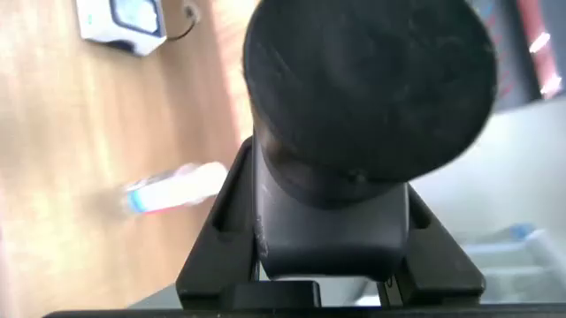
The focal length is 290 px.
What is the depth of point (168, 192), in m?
0.37
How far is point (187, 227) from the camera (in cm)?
57.1
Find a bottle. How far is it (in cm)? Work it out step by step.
Position in the image: (172, 190)
Edges: (174, 170), (180, 206)
Size in the image = √((180 − 174)² + (206 − 170)²) = 36 px
True size ≈ 4.7 cm
Depth = focal length × true size / size in the image = 290 × 4.7 / 36 = 37.9 cm
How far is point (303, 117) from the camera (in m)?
0.04
